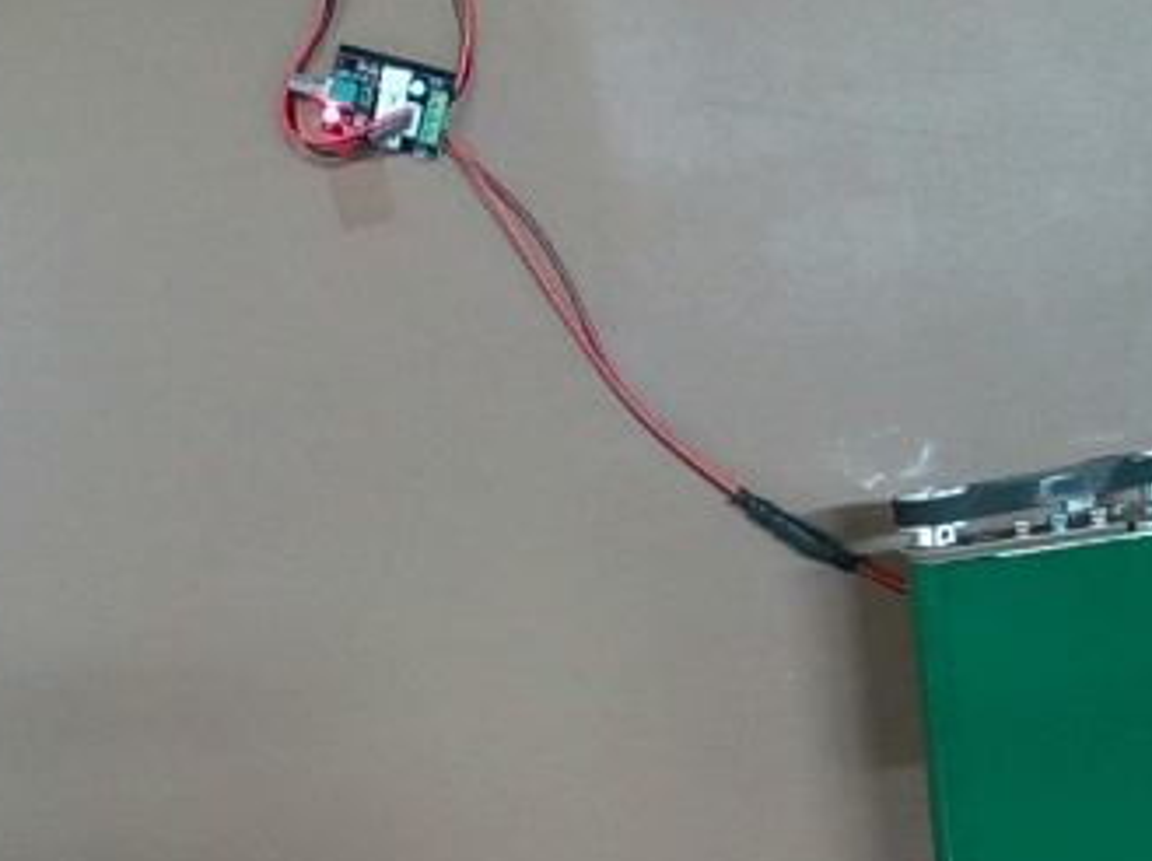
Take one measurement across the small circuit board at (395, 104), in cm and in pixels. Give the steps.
Real size: about 5.0 cm
Opposite edges: (325, 85), (447, 119)
Apparent size = sqrt((447 - 325)^2 + (119 - 85)^2) = 127 px
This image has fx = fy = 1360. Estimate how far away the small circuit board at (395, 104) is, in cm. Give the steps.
Depth = focal length * real size / apparent size = 1360 * 5.0 / 127 = 53.5 cm
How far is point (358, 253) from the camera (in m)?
0.563
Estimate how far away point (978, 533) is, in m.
0.518
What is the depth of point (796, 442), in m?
0.573
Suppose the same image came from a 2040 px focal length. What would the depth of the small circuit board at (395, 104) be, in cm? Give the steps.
Depth = focal length * real size / apparent size = 2040 * 5.0 / 127 = 80.3 cm
